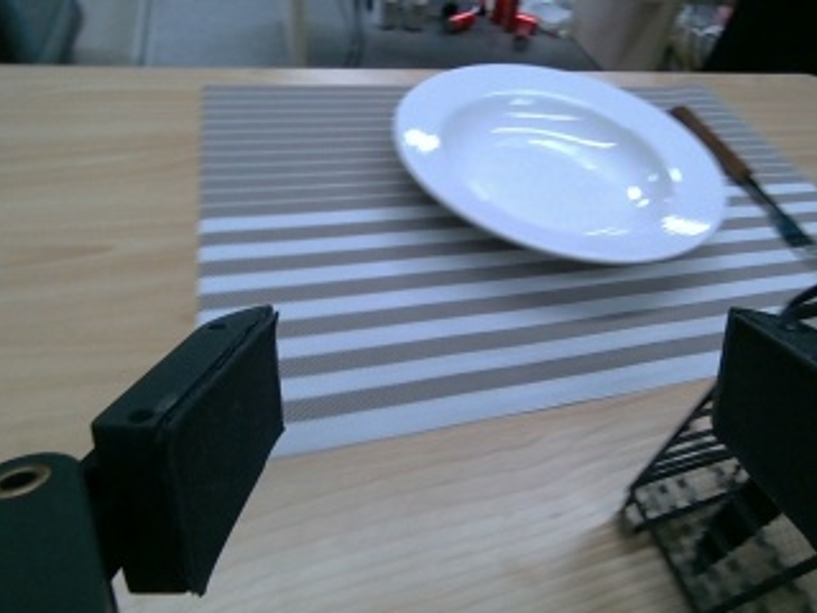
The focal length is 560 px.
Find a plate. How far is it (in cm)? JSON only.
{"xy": [550, 157], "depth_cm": 39.0}
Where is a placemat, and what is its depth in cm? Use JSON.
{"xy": [450, 328], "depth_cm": 28.2}
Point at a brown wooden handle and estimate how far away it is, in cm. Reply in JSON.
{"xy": [734, 164], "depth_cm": 42.1}
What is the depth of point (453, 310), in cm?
29.0
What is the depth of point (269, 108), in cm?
39.0
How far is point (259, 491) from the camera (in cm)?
21.5
